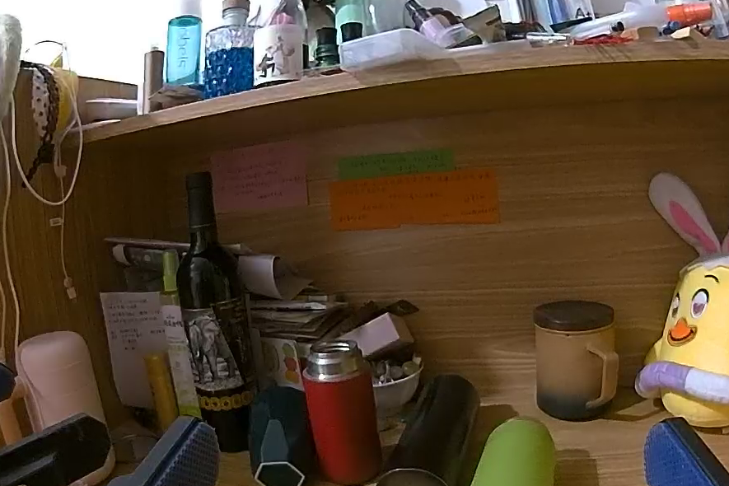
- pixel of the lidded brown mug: (575,358)
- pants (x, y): no pants visible
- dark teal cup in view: YES
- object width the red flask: 60 mm
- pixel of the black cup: (431,461)
